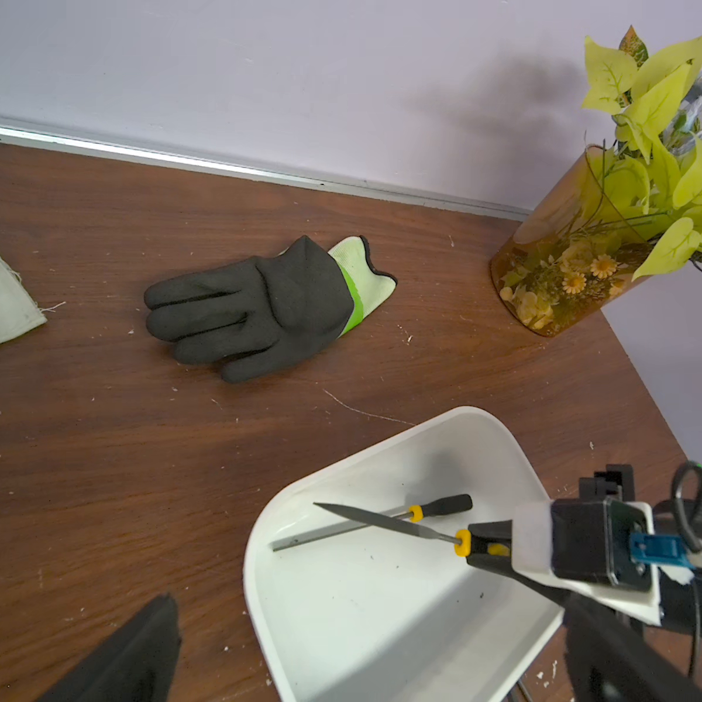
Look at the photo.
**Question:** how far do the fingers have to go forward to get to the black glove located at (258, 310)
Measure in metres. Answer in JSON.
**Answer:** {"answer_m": 0.257}

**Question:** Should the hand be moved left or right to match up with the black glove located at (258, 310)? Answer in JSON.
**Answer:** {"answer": "left"}

